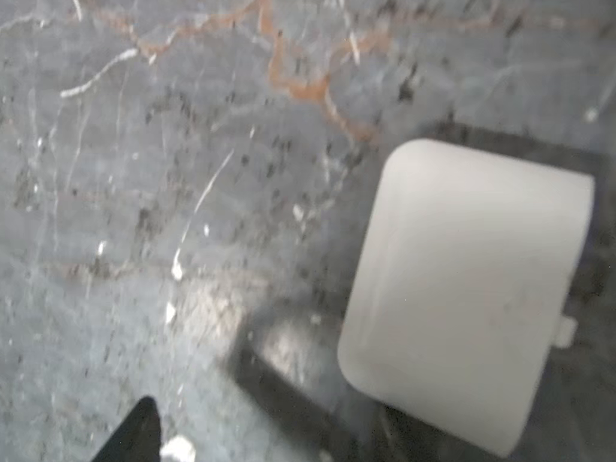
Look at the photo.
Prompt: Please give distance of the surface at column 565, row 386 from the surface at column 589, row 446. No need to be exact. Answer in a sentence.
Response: I get 1 cm.

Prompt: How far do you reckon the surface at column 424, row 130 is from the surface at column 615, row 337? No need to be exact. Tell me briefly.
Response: Estimated: 5 cm.

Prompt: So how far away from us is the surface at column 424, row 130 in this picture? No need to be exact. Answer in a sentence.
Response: It's about 9 cm away.

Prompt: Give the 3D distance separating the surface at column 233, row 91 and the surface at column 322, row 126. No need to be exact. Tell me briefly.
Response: Close to 3 cm.

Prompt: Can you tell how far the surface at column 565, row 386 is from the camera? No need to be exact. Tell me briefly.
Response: Around 9 cm.

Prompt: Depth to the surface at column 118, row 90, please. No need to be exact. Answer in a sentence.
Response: It's 11 cm away.

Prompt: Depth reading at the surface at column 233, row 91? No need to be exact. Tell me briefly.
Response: Somewhere near 10 cm.

